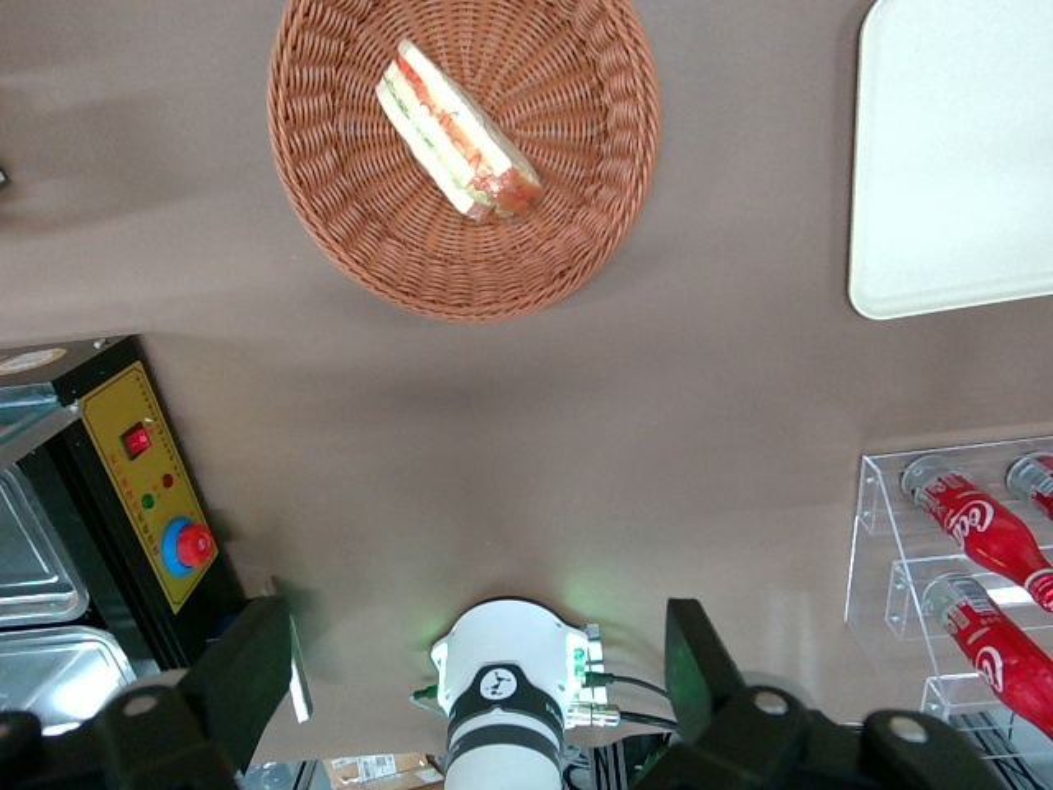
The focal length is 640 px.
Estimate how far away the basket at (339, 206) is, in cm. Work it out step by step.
Real span: about 29.1 cm
Edges: (275, 160), (655, 160)
Apparent span = 655 - 275 = 380 px
Depth = focal length * real span / apparent span = 640 * 29.1 / 380 = 49.0 cm
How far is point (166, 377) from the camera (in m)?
0.626
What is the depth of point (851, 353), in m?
0.605
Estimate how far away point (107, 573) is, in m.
0.563
